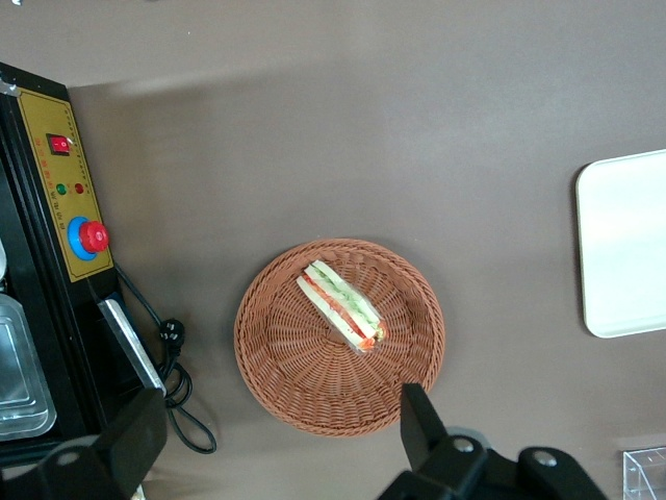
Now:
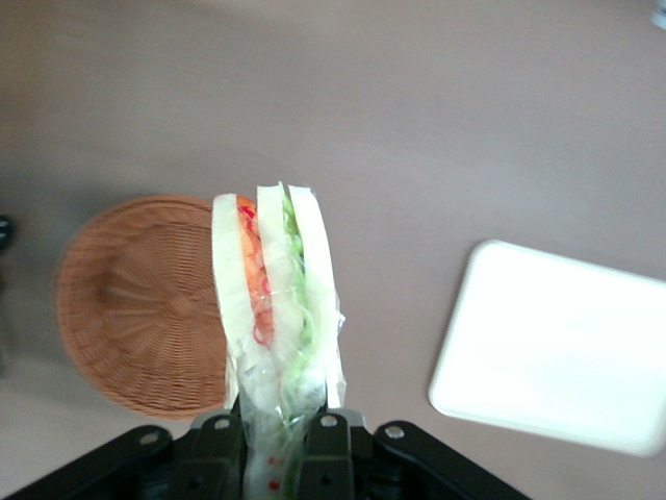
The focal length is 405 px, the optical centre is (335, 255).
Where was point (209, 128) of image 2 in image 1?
[302, 176]
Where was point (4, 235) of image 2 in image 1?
[177, 336]
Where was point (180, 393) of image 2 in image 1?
[366, 408]
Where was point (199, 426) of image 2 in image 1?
on the gripper
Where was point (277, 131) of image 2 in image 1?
[358, 154]
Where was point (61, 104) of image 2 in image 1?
[179, 211]
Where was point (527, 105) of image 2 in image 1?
[573, 27]
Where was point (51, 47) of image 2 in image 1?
[156, 169]
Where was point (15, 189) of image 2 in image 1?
[170, 293]
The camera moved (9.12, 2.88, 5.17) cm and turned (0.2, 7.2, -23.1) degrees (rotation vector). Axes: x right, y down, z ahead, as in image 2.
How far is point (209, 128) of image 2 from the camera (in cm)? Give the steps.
In image 1: (302, 176)
Lens distortion: small
Corrected for the turn = (302, 176) rotated by (-0.2, -7.2, 23.1) degrees = (286, 160)
Shift in x = 286 - 209 = 77 px
Pixels from centre = 286 - 335 = -49 px
Depth = (focal length * move right - pixels from centre * move ahead) / shift = (405 * 9.12 - (-49) * 5.17) / 77 = (3693.6 - (-253.33)) / 77 = 3946.93 / 77 = 51.3 cm
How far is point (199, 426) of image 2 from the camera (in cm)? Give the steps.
In image 1: it moves with the camera, so can't triangulate
Estimated depth: about 11.4 cm
